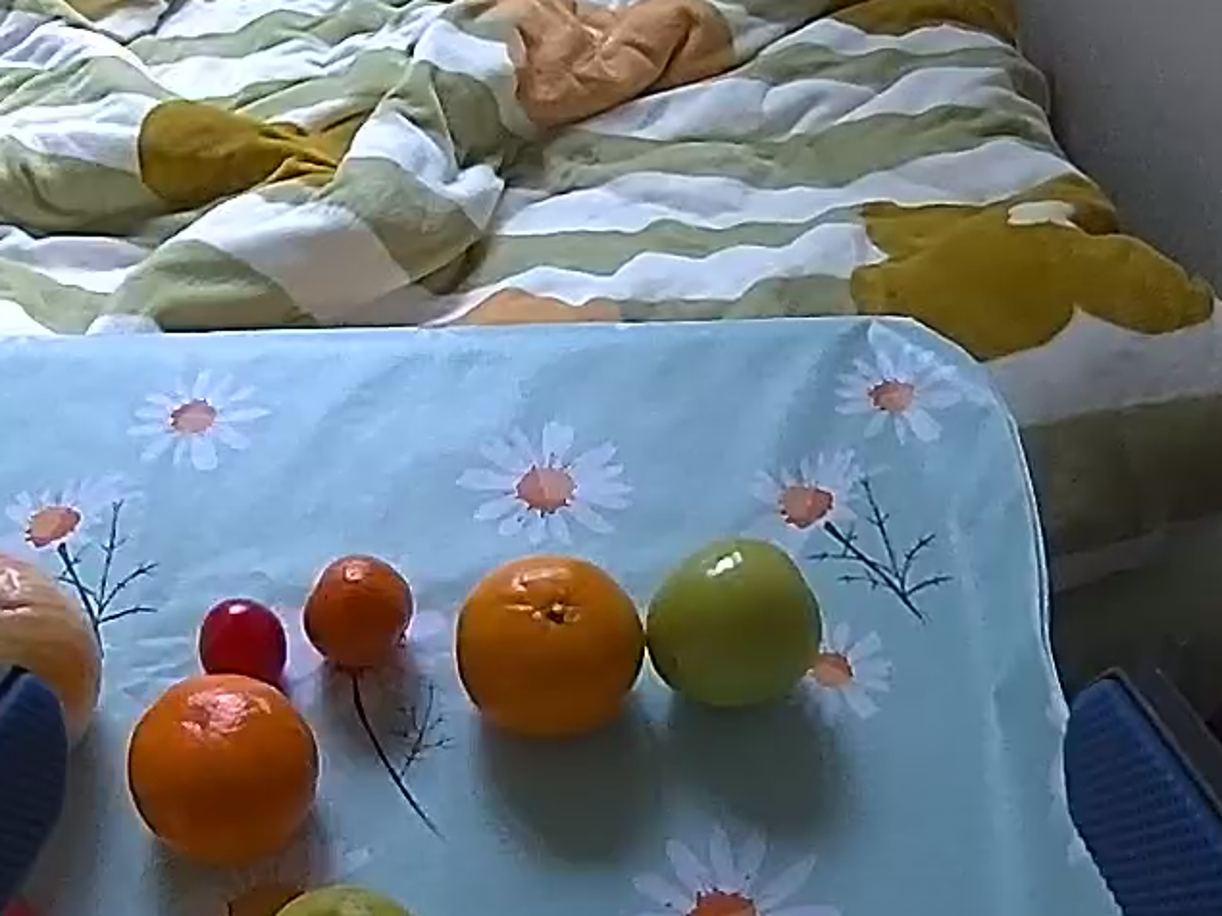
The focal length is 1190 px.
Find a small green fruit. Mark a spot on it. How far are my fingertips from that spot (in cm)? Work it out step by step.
Where the fingertips would meet: pixel (570, 669), depth ≈ 12.9 cm
Small green fruit: pixel (734, 630), depth ≈ 34.7 cm
Ahead = object depth − fingertip depth = 34.7 − 12.9 = 21.8 cm
Right of the fingertips ≈ 5.1 cm
Down from the fingertips ≈ 5.0 cm
Straight-line distance = √(ahead² + right² + down²) = √(21.8² + 5.1² + 5.0²) = 22.9 cm
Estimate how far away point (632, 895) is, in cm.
32.5
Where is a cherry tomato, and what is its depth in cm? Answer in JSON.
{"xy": [243, 639], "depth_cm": 36.0}
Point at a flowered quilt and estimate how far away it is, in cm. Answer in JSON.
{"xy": [178, 91], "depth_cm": 91.2}
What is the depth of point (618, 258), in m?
0.817
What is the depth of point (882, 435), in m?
0.467
